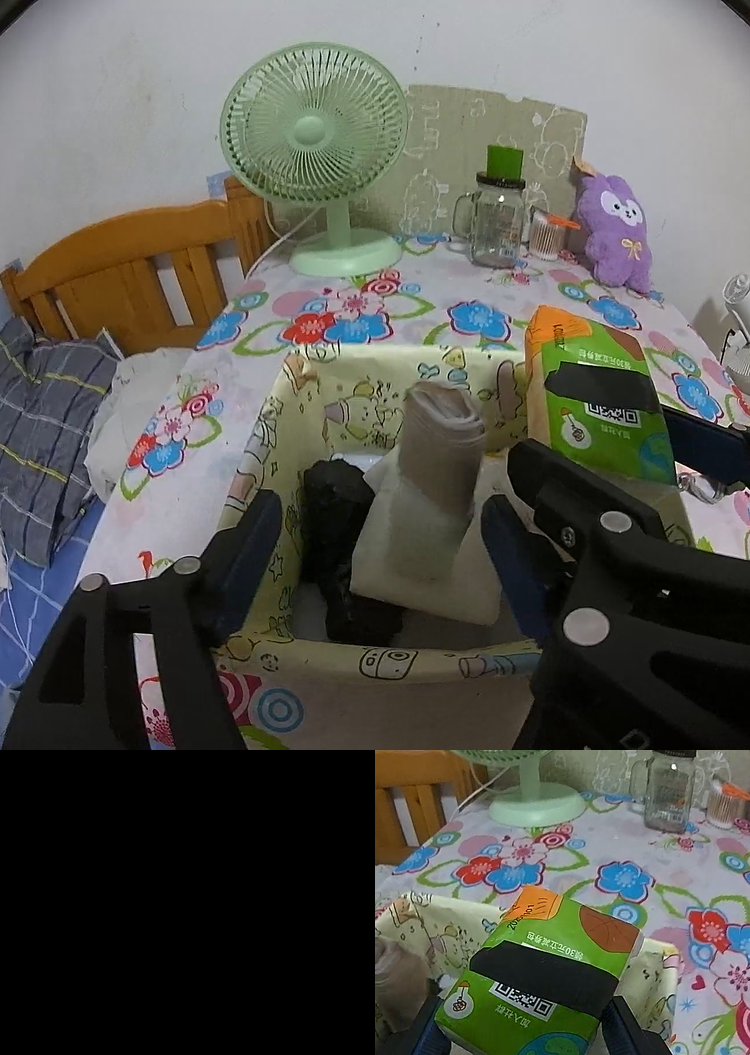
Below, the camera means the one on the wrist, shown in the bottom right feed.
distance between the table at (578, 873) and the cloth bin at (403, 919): 23.9 cm
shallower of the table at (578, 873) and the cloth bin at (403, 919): the cloth bin
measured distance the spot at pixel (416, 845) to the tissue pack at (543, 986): 85.3 cm
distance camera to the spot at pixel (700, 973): 27.7 cm
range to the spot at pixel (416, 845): 83.0 cm
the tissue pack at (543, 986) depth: 10.5 cm
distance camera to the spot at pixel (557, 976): 10.8 cm
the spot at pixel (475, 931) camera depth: 21.0 cm
